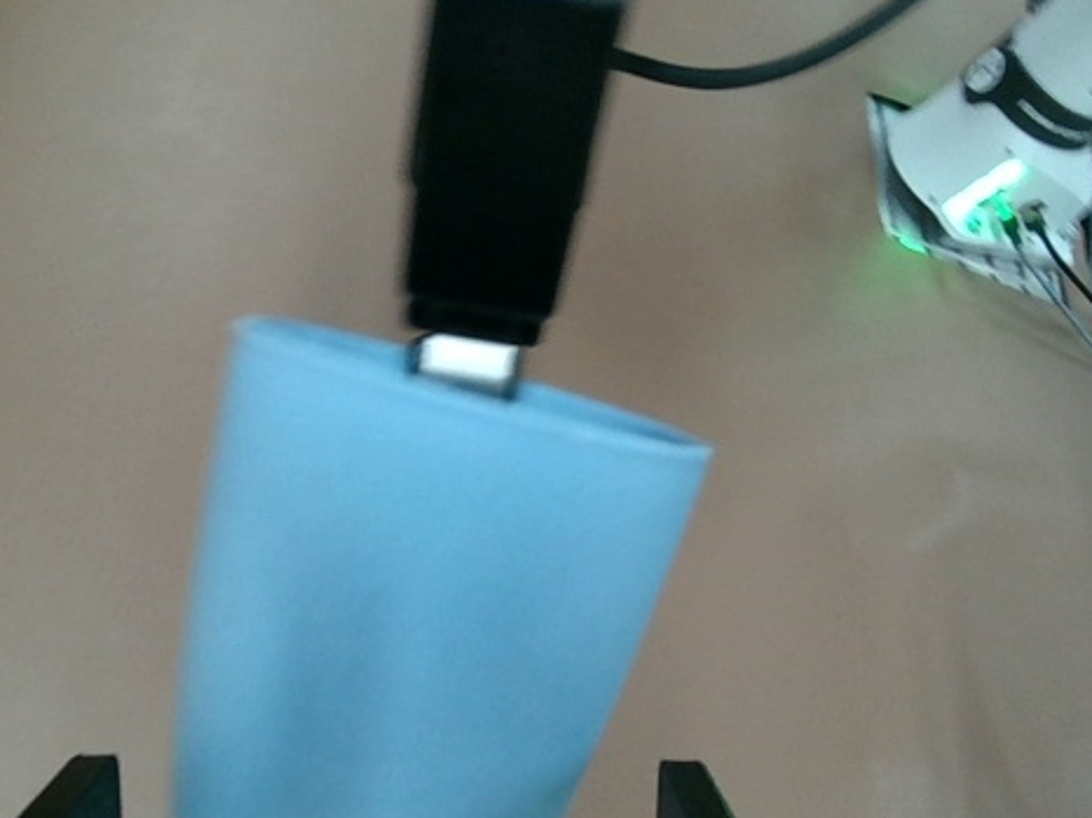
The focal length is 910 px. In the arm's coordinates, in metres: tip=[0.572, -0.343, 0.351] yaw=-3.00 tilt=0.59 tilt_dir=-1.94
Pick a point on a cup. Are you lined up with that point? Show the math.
Cup: pixel (397, 634)
Going straight down, the gripper lands at: (357, 784)
Gap right in the image: about 0.003 m
Gap up in the image: about 0.027 m
Image right, in the arm's axes = (cos(yaw), sin(yaw)) = (cos(-3.00), sin(-3.00)) = (-0.990, -0.141)
Image up, in the arm's axes = (-sin(yaw), cos(yaw)) = (0.141, -0.990)
Move = gap right * image right + gap up * image up = 0.003 * (-0.990, -0.141) + 0.027 * (0.141, -0.990) = (0.001, -0.027) m
Target = tip + move = (0.572, -0.343) + (0.001, -0.027) = (0.573, -0.370) m
Distance to move = sqrt(0.001^2 + (-0.027)^2) = 0.027 m
Lined up (within 0.02 m)? 0.027 >= 0.02, so no
